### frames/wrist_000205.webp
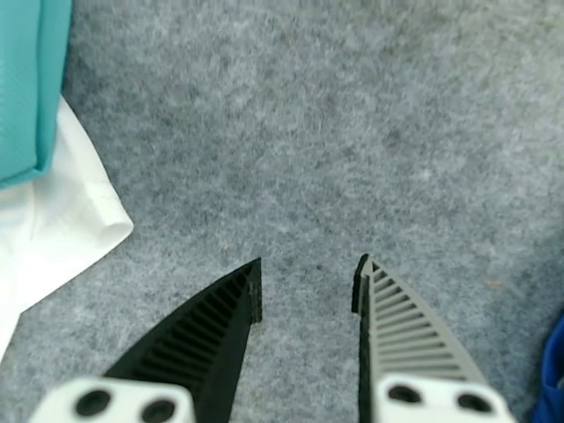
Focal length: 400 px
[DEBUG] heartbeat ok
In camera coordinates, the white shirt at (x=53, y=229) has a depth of 128 millimetres.
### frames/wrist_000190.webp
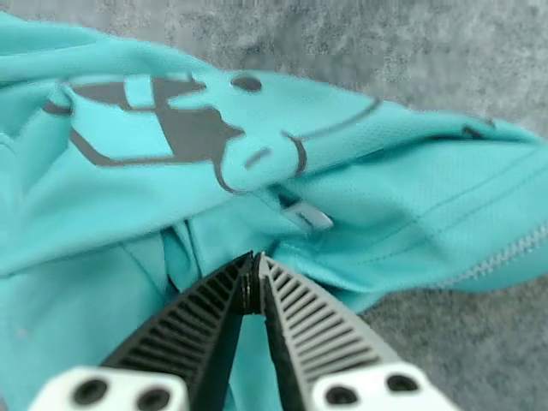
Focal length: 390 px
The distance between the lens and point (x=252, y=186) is 128 millimetres.
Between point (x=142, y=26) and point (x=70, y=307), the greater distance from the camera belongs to point (x=142, y=26).
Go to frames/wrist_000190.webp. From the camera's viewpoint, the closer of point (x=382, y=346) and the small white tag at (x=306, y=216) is point (x=382, y=346).
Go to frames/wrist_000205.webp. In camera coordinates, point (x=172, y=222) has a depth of 135 millimetres.
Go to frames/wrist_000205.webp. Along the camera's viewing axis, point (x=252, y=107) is 131 millimetres out.
